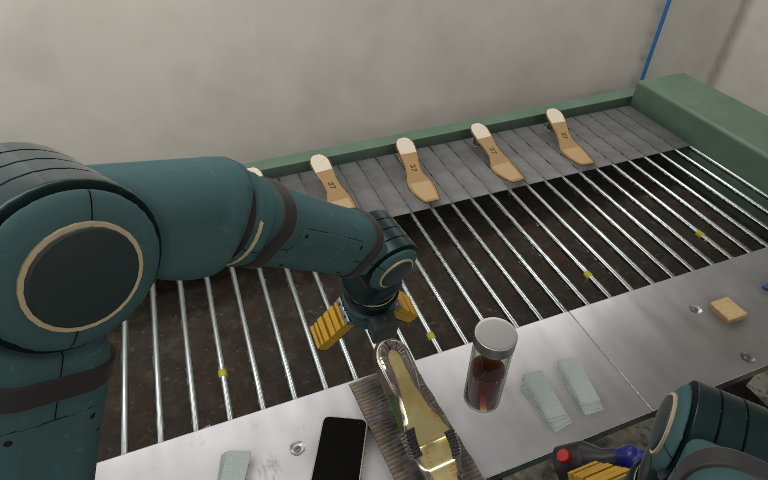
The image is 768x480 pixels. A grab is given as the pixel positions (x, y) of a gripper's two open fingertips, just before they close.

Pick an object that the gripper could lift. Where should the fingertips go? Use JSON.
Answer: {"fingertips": [[704, 303], [747, 323]]}

